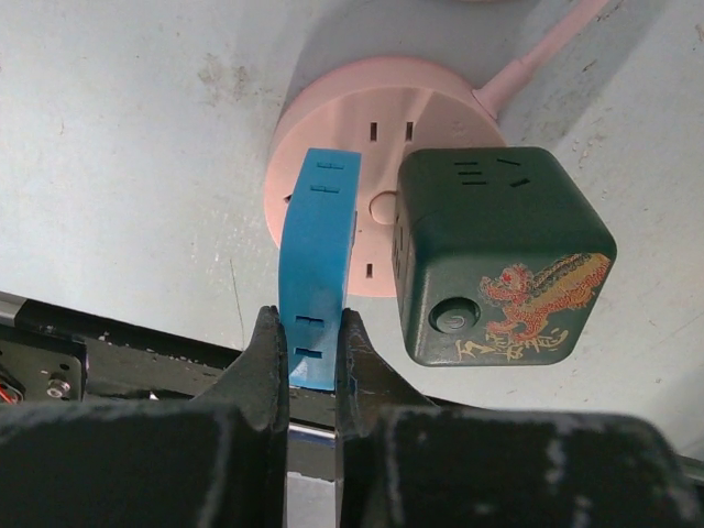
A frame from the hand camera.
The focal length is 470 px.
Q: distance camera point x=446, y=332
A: In camera coordinates, point x=446, y=332 has a depth of 0.152 m.
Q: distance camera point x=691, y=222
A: In camera coordinates, point x=691, y=222 has a depth of 0.236 m.
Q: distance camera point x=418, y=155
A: In camera coordinates, point x=418, y=155 has a depth of 0.169 m.
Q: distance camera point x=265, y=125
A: In camera coordinates, point x=265, y=125 has a depth of 0.198 m.
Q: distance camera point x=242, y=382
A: In camera coordinates, point x=242, y=382 has a depth of 0.087 m.
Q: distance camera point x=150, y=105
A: In camera coordinates, point x=150, y=105 has a depth of 0.191 m.
